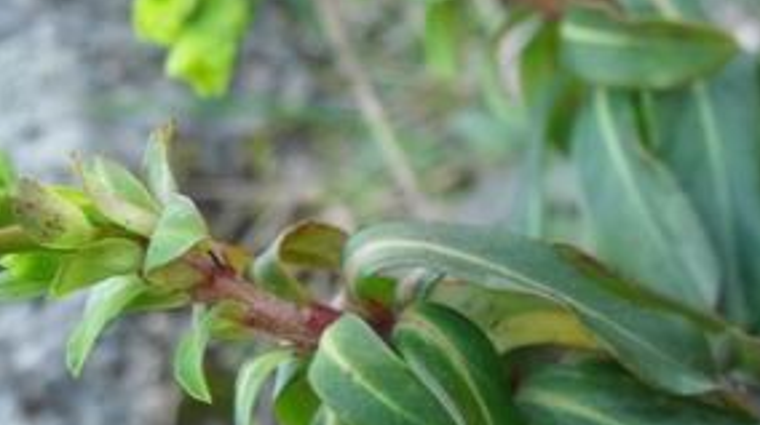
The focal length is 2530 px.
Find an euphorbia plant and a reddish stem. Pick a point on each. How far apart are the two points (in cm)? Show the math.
Euphorbia plant: pixel (523, 375), depth ≈ 28.8 cm
Reddish stem: pixel (260, 303), depth ≈ 27.2 cm
Offset across the image ≈ 3.0 cm
Depth offset = 28.8 − 27.2 = 1.6 cm
Total distance = √(offset across the image² + depth offset²) = √(3.0² + 1.6²) = 3.4 cm
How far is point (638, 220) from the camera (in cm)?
32.8
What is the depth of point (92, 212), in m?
0.263
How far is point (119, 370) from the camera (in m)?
0.412
